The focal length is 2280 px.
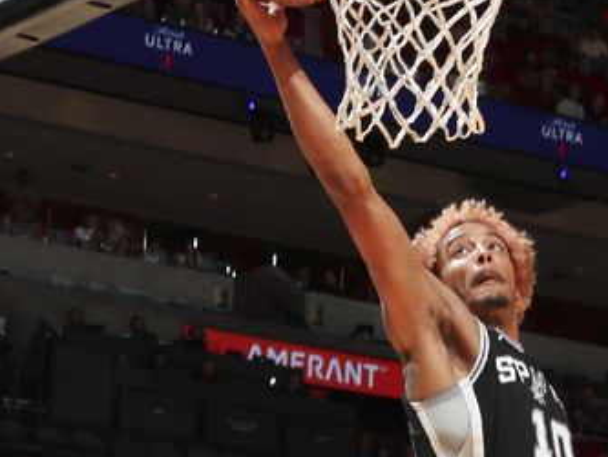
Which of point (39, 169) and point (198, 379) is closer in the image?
point (198, 379)

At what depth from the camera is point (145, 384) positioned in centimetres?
1895

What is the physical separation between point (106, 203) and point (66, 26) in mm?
19643

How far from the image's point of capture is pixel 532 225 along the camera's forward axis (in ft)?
82.3

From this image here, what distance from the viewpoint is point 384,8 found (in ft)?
18.0

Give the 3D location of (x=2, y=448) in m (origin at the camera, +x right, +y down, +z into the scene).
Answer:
(-2.30, 1.68, 17.58)

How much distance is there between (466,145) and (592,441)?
330 centimetres

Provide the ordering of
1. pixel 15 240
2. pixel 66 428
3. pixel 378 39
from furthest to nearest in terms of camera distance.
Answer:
pixel 15 240 > pixel 66 428 > pixel 378 39

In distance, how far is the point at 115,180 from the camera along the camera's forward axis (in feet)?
79.7

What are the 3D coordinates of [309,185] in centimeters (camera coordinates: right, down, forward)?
(6, -46, 2425)

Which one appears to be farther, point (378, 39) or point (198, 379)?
point (198, 379)

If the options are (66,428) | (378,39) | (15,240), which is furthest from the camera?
(15,240)

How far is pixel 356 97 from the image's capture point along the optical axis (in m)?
5.31

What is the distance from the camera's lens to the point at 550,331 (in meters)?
27.1

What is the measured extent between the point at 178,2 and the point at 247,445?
436 cm

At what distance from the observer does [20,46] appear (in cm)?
544

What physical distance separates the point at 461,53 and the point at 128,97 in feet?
55.7

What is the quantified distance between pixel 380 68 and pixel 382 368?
1713 cm

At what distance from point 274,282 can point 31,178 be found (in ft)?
9.63

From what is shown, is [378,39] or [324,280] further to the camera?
[324,280]

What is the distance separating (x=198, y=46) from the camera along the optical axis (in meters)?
21.1

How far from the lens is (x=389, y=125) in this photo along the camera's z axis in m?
18.6

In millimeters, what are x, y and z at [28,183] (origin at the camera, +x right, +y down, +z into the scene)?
(-2893, -470, 24153)
